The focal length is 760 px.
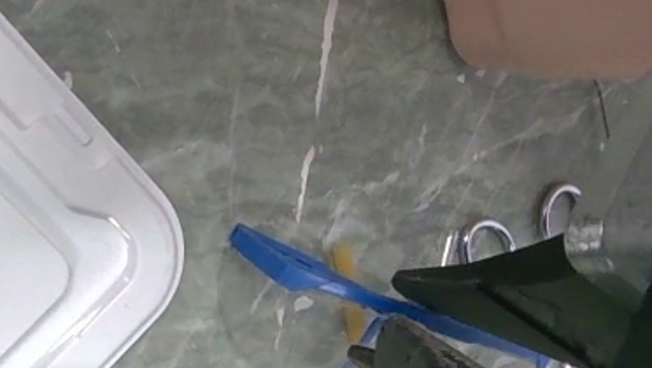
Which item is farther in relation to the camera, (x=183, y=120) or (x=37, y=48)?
(x=183, y=120)

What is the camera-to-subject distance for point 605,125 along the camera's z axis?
394mm

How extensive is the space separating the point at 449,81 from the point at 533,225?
0.273 feet

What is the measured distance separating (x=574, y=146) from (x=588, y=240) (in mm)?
269

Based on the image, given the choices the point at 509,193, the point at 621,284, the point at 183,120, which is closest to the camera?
the point at 621,284

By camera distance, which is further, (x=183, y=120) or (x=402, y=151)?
(x=402, y=151)

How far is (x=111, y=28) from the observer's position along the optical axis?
266 millimetres

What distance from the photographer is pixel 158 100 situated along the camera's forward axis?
0.276 meters

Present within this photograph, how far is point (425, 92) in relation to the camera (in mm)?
338

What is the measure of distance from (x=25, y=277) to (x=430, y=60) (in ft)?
0.633

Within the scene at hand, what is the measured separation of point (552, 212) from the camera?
379mm

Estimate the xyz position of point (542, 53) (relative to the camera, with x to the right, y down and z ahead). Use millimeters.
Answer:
(77, -47, 292)

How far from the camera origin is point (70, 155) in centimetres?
24.7

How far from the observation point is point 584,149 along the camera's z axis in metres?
0.388

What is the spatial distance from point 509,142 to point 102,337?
20.6 cm

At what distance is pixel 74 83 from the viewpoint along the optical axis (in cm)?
26.0

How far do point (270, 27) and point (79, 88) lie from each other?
8.0 centimetres

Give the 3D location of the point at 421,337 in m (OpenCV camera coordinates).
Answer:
(0.015, 0.026, 0.128)

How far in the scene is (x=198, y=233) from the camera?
28.7 cm

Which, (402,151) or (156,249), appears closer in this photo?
(156,249)

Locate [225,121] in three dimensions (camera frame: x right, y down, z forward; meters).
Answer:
(-0.039, -0.024, 0.290)

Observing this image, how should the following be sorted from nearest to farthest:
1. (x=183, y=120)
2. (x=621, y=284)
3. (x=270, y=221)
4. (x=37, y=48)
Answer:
(x=621, y=284)
(x=37, y=48)
(x=183, y=120)
(x=270, y=221)

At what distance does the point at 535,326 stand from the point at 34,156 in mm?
167
